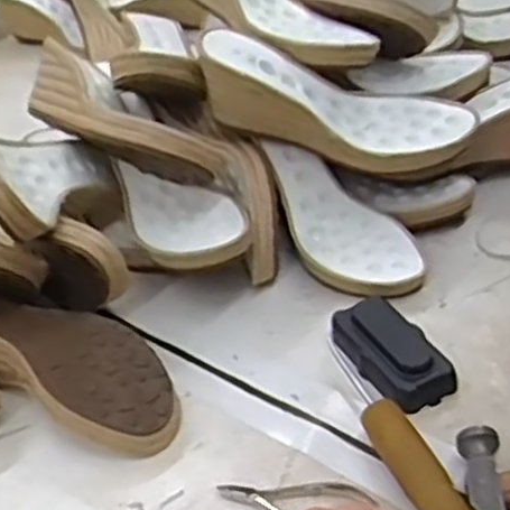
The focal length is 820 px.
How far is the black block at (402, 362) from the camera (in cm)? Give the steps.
Edge pixels: (340, 309), (432, 406)
Physical span ≈ 9.7 cm
Span in the image = √((432 − 340)² + (406 − 309)²) = 134 px
Distance from the camera = focal length × physical span / span in the image = 820 × 9.7 / 134 = 59.4 cm
